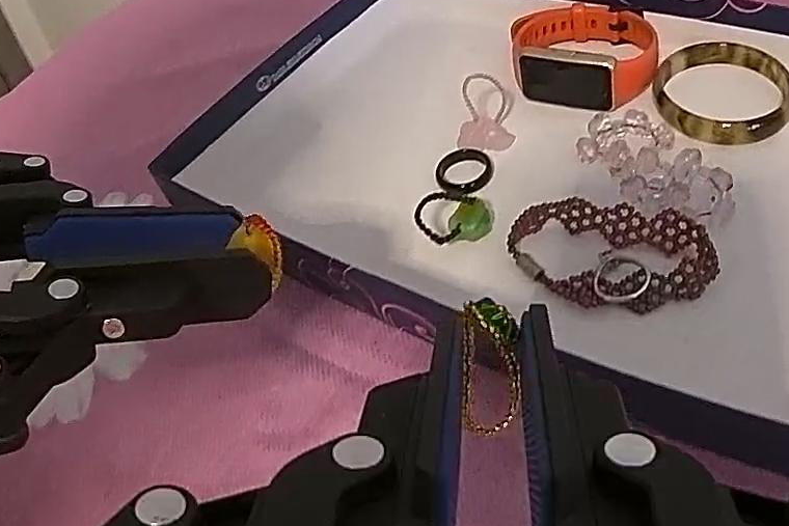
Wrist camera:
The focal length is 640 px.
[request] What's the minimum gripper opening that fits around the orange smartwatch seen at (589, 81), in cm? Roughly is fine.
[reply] Roughly 6 centimeters
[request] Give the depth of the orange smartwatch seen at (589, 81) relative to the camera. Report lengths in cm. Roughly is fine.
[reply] Roughly 26 centimeters
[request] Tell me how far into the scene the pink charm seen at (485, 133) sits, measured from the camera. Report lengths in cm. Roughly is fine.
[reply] Roughly 26 centimeters
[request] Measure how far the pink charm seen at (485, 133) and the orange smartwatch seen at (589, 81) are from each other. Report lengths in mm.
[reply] Roughly 47 millimeters
